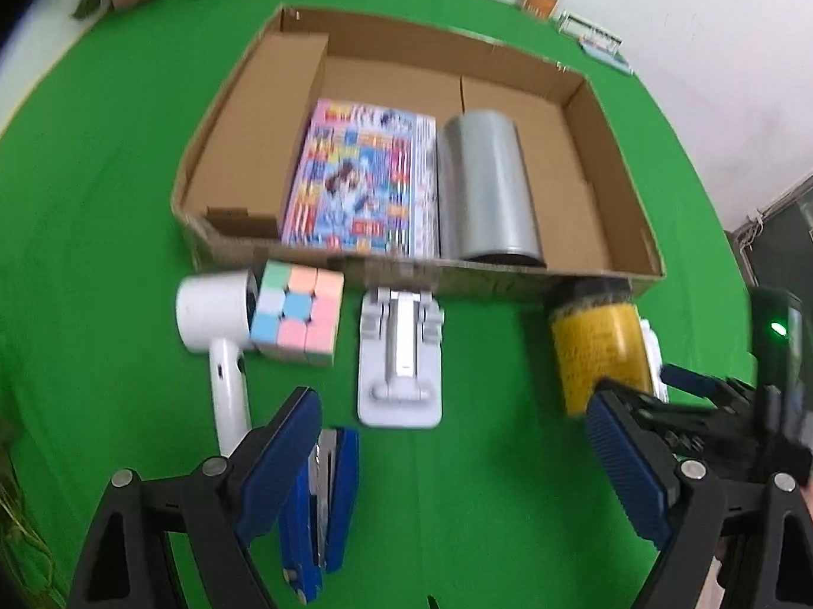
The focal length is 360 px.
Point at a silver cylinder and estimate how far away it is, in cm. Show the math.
Location: (487, 187)
Opposite edges: (438, 190), (529, 187)
Apparent size = sqrt((529 - 438)**2 + (190 - 187)**2) = 91 px
Actual size ~ 7.7 cm
Distance from the camera = focal length * actual size / apparent size = 360 * 7.7 / 91 = 30.5 cm
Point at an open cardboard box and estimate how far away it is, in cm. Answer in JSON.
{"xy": [236, 140], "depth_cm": 24.3}
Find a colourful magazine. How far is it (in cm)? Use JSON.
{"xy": [364, 175], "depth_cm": 29.8}
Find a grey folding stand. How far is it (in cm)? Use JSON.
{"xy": [399, 359], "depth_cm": 26.7}
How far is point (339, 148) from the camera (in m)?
0.301
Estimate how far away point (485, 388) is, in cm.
29.9
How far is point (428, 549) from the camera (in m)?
0.229
